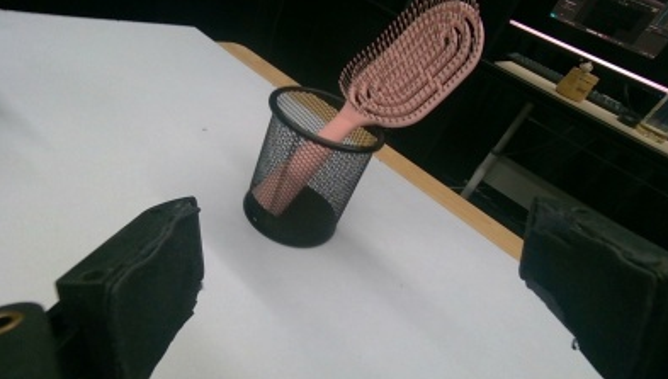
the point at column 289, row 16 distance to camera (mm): 1451
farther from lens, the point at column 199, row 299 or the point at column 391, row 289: point at column 391, row 289
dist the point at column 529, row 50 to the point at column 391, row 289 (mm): 1505
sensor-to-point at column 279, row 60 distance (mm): 1561
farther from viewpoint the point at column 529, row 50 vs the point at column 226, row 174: point at column 529, row 50
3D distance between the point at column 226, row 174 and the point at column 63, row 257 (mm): 146
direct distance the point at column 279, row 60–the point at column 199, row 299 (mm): 1476
